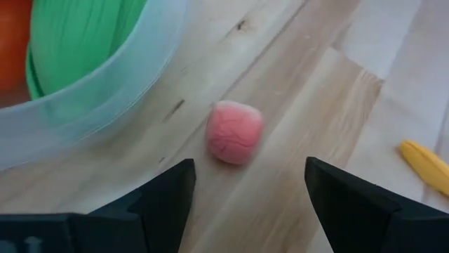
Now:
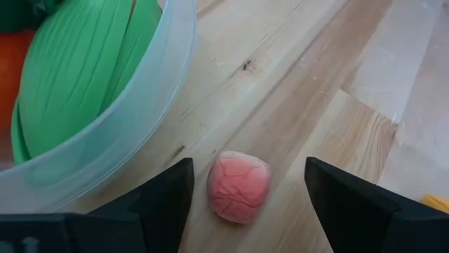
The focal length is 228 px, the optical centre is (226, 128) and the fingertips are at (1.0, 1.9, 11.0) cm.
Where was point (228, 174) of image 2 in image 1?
[225, 119]
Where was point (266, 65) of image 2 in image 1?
[260, 24]
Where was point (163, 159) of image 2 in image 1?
[165, 112]
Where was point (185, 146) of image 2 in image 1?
[185, 100]
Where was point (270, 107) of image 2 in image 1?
[264, 63]
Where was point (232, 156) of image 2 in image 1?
[228, 105]
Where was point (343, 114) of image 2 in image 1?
[333, 71]
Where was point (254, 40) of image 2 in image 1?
[248, 0]
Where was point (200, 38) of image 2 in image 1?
out of view
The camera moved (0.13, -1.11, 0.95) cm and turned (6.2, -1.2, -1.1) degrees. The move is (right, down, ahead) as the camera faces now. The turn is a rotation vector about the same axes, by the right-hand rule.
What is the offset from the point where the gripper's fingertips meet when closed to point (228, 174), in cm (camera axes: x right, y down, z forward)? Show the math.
In image 1: (225, 119)
Lens distortion: small
With the camera's turn undone = (225, 119) rotated by (-6.2, 1.2, 1.1) degrees = (230, 144)
Parallax in y = 144 - 174 = -30 px
Pixels from centre = 144 - 128 = 16 px
Depth = (focal length * move down - pixels from centre * move ahead) / parallax = (228 * (-1.11) - 16 * 0.95) / (-30) = (-253.08 - 15.2) / (-30) = -268.28 / (-30) = 8.9 cm
Right of the camera = (x - centre x) * depth / focal length = (228 - 226) * 8.9 / 228 = 0.1 cm
Down from the camera = (y - centre y) * depth / focal length = (174 - 128) * 8.9 / 228 = 1.8 cm
From the fingertips = (right, down, depth) - fingertips = (0.1, 1.8, 8.9) - (1.0, 1.9, 11.0) = (-0.9, -0.1, -2.1) cm
Would closing now pinch that exact spot? yes
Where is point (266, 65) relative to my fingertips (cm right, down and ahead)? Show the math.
In image 1: (260, 24)
Lens distortion: small
With the camera's turn undone = (260, 24) rotated by (-6.2, 1.2, 1.1) degrees = (265, 53)
Parallax in y = 53 - 65 = -12 px
Pixels from centre = 53 - 128 = -75 px
Depth = (focal length * move down - pixels from centre * move ahead) / parallax = (228 * (-1.11) - (-75) * 0.95) / (-12) = (-253.08 - (-71.25)) / (-12) = -181.83 / (-12) = 15.2 cm
Right of the camera = (x - centre x) * depth / focal length = (266 - 226) * 15.2 / 228 = 2.7 cm
Down from the camera = (y - centre y) * depth / focal length = (65 - 128) * 15.2 / 228 = -4.2 cm
From the fingertips = (right, down, depth) - fingertips = (2.7, -4.2, 15.2) - (1.0, 1.9, 11.0) = (1.7, -6.1, 4.2) cm
Would closing now pinch that exact spot? no
